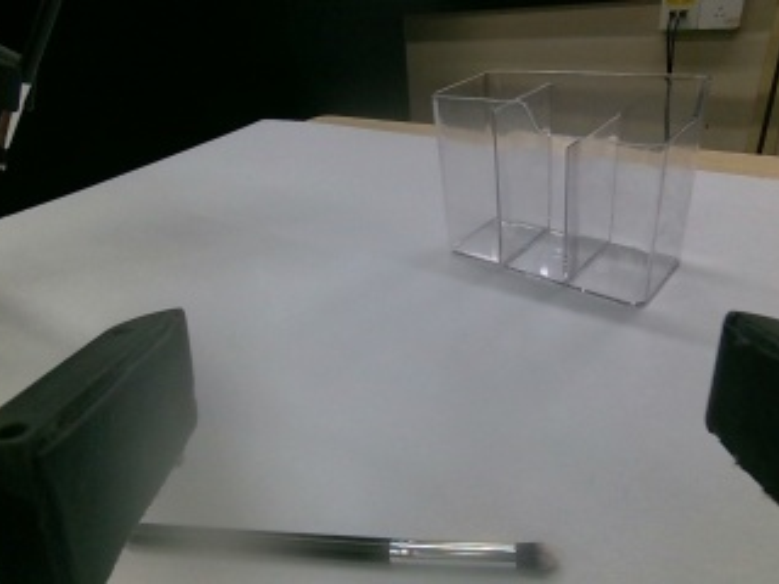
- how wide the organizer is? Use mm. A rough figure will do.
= 130
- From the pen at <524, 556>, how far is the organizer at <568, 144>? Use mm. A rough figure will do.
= 180
